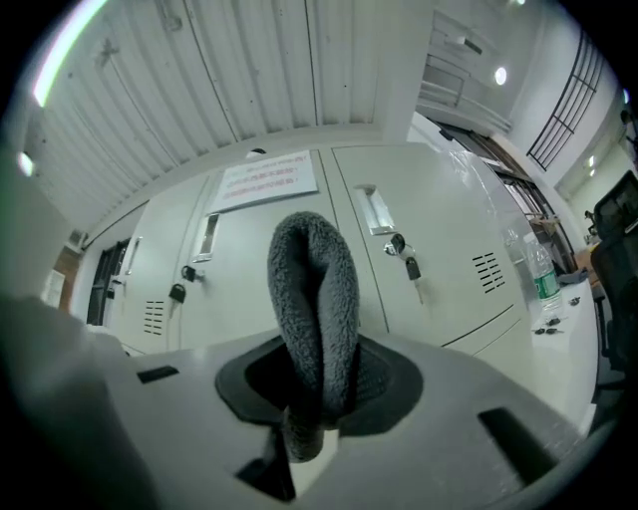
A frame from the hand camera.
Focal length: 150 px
What distance is the dark grey cloth @ (x=313, y=298) from the camera at? No need to be exact.
=> 8 centimeters, roughly.
What's the depth of pixel (x=346, y=193) in this frame? No need to be exact.
=> Maybe 25 centimeters.
What's the distance from my viewpoint to pixel (x=193, y=210)? No need to be exact.
=> 27 centimeters.
Which is further off, pixel (x=403, y=333) or pixel (x=422, y=182)?
=> Pixel (x=422, y=182) lies farther out.
Pixel (x=387, y=286) is how far from the camera? No need to be exact.
=> Somewhere near 18 centimeters.
From the camera's viewpoint, is pixel (x=259, y=186) closer in than pixel (x=295, y=361)? (yes/no)
=> no
